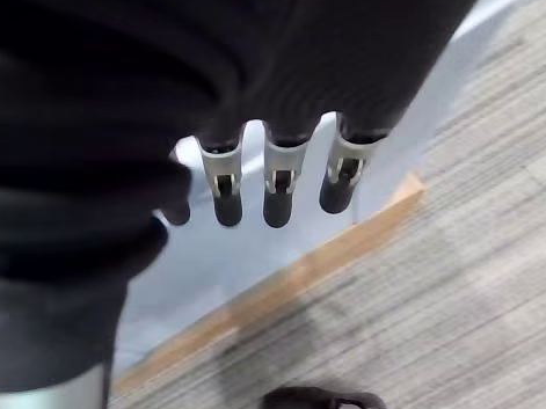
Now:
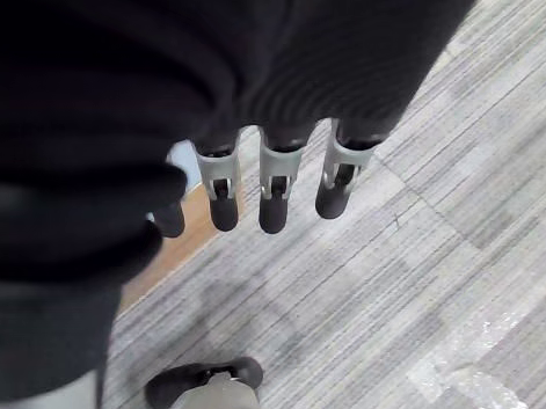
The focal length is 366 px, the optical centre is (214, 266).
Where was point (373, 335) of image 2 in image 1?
[525, 401]
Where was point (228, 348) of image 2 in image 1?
[352, 379]
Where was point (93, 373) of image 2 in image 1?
on the gripper
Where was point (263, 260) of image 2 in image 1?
[404, 294]
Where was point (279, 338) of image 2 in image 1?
[411, 382]
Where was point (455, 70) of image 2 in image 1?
out of view
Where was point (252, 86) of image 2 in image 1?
on the gripper
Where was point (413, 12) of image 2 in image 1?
on the gripper
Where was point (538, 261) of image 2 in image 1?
out of view
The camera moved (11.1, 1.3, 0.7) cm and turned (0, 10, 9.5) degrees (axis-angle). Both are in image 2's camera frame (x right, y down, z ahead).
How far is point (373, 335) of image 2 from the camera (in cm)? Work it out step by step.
Same point in image 1: (525, 401)
Lens distortion: small
Without the rotation = (525, 401) rotated by (0, -10, -9.5) degrees = (443, 343)
Disparity in x = 443 − 373 = 70 px
Pixels from centre = 443 − 214 = 229 px
Depth = (focal length × move right − pixels from centre × move ahead) / disparity = (366 × 11.1 − 229 × 0.7) / 70 = (4062.6 − 160.3) / 70 = 3902.3 / 70 = 55.7 cm
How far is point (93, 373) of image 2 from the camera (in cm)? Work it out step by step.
Same point in image 1: it moves with the camera, so can't triangulate
Depth by eye ≈ 9.3 cm
